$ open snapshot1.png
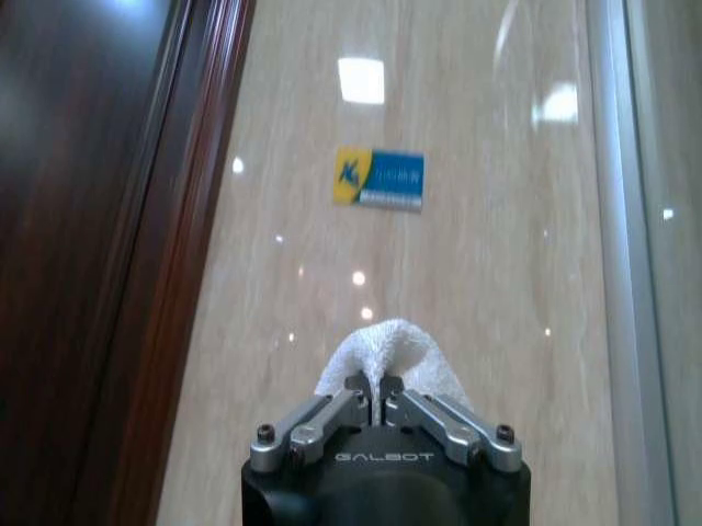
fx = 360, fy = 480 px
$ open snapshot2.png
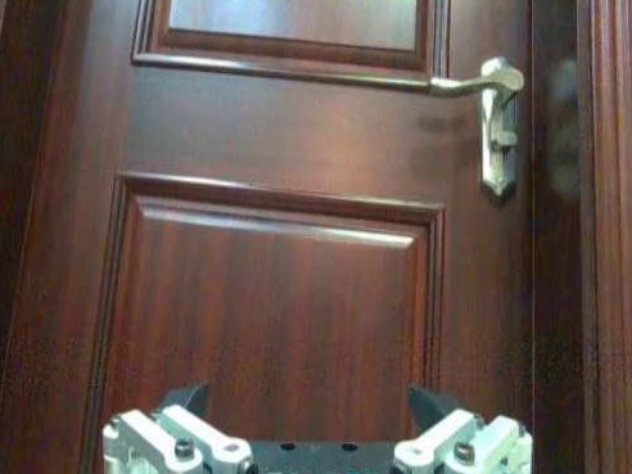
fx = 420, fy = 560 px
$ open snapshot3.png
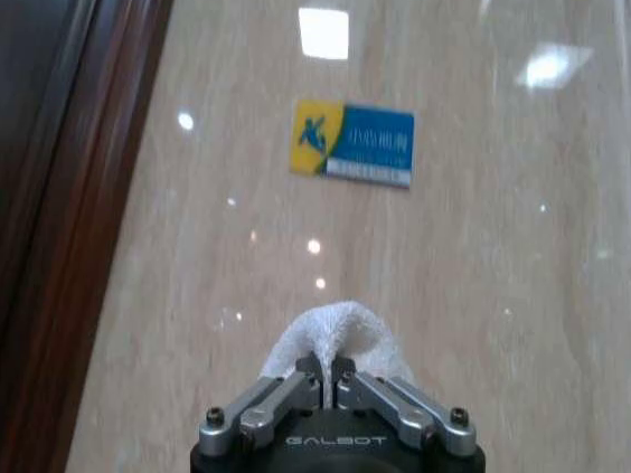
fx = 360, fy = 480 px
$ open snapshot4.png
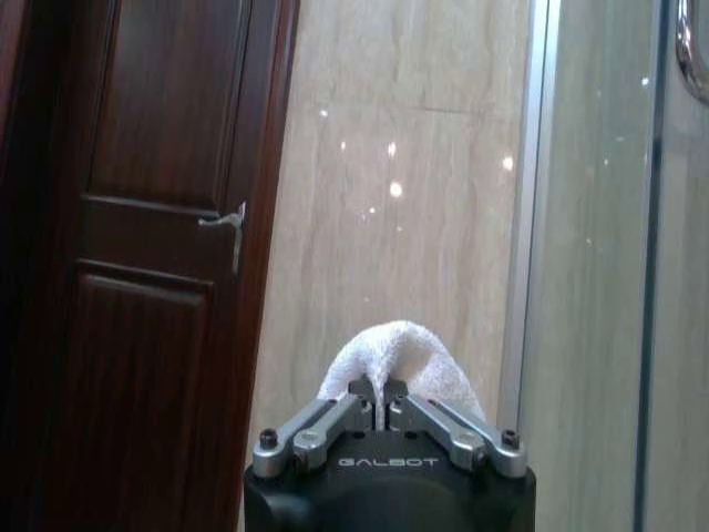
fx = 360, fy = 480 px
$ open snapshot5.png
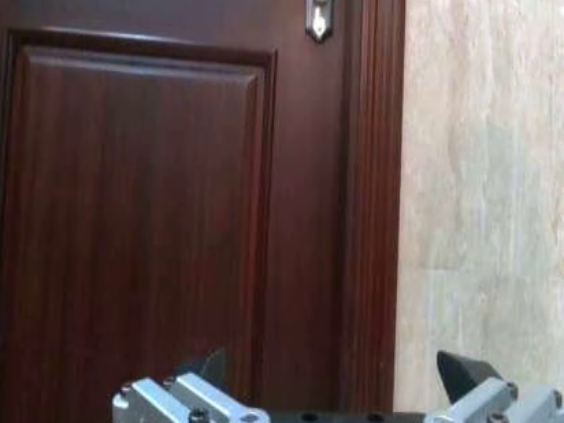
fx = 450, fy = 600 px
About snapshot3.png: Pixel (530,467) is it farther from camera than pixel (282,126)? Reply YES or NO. NO
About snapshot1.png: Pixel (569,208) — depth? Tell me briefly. 446 millimetres from the camera.
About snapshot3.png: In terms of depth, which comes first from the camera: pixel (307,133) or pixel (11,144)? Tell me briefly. Pixel (307,133) sits closer.
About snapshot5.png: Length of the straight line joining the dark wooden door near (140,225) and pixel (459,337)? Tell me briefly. My estimate is 509 millimetres.
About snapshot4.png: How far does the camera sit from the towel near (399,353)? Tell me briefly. It's about 229 millimetres away.
